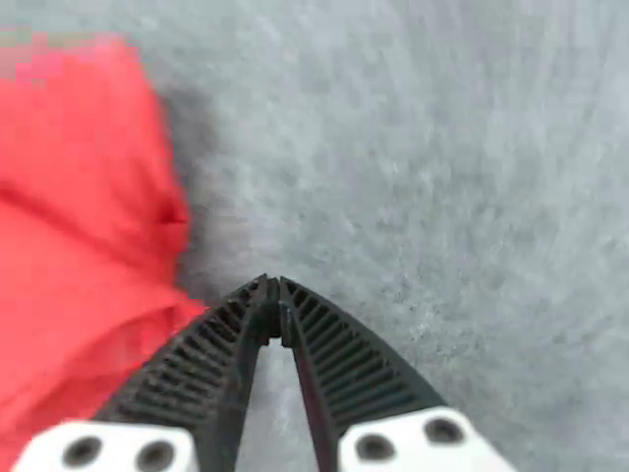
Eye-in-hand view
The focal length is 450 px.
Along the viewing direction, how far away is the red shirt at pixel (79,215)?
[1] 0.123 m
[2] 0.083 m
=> 1
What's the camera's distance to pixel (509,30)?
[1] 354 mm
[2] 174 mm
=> 2
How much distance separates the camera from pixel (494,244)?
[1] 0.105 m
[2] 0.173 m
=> 2
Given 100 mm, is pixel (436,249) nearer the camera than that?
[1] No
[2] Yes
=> 1
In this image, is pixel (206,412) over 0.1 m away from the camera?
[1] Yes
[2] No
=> 2
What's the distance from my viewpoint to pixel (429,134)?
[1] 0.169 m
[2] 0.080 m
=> 1
